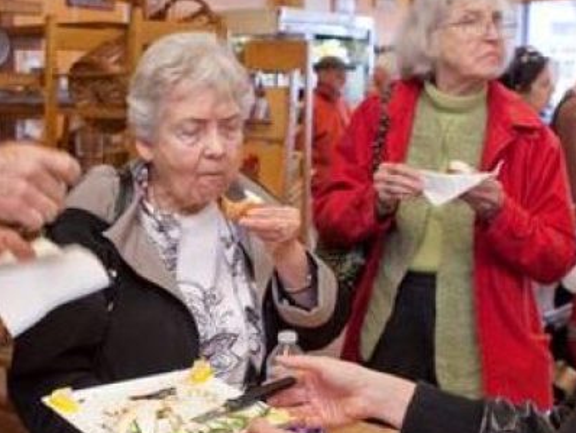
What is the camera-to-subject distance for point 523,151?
259 cm

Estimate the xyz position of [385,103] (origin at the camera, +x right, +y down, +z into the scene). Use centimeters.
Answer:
(27, -31, 278)

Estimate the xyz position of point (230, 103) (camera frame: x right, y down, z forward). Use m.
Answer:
(-0.12, -0.23, 2.04)

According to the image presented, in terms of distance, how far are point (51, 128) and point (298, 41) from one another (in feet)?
5.56

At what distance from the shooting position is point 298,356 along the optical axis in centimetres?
162

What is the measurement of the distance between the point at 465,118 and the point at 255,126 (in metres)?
2.68

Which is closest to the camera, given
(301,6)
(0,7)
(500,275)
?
(500,275)

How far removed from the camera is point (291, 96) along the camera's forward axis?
16.9ft

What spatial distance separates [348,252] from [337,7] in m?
6.97

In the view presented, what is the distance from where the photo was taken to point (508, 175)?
2594 mm

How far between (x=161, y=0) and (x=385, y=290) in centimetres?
231

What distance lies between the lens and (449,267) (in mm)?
2575

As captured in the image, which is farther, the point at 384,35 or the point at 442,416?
the point at 384,35

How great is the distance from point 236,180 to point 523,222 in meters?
0.77

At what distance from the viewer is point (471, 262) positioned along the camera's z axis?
257 centimetres

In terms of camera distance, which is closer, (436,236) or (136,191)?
(136,191)

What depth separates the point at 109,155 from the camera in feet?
13.7

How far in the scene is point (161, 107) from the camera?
6.58ft

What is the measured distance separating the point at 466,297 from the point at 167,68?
3.36 ft

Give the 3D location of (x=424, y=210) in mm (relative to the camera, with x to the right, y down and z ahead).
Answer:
(357, -14, 2617)

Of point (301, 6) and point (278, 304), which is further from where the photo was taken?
point (301, 6)

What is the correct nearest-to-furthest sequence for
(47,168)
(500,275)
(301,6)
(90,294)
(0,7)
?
(47,168), (90,294), (500,275), (0,7), (301,6)

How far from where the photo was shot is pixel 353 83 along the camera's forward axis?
25.4 feet
